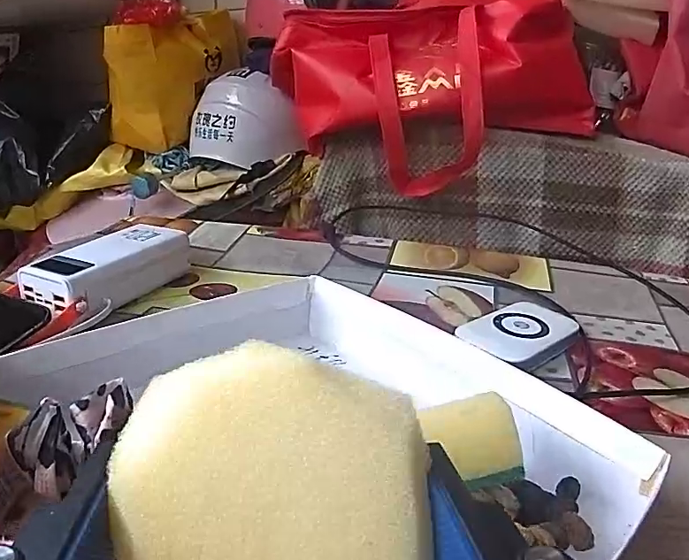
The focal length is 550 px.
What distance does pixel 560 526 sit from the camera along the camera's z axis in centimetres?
18.2

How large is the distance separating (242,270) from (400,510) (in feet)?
1.379

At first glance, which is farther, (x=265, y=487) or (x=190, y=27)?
(x=190, y=27)

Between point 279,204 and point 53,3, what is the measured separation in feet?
1.692

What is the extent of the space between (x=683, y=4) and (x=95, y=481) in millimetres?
718

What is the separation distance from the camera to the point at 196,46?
2.683 feet

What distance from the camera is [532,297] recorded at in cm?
45.2

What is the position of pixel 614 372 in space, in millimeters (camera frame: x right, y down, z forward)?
(189, 60, 342)

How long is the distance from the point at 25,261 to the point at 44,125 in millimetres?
260

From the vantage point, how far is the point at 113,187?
0.853 meters

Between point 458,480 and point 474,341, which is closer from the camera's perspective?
point 458,480

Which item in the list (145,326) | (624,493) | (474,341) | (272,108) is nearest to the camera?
(624,493)

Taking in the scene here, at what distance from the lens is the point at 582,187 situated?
608 millimetres

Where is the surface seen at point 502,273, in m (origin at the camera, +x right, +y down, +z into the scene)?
(0.148, -0.007, 0.494)

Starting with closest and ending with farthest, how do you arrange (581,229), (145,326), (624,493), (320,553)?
(320,553)
(624,493)
(145,326)
(581,229)

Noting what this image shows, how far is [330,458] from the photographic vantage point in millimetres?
93

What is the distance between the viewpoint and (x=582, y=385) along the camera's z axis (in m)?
0.319

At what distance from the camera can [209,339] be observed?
0.314 metres

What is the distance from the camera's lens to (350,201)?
70.4cm

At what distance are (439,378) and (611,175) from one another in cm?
44.7

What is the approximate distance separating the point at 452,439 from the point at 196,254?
38.6 centimetres

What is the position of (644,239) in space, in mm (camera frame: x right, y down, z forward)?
(376, -54, 606)

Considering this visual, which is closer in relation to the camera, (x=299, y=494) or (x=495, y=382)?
(x=299, y=494)
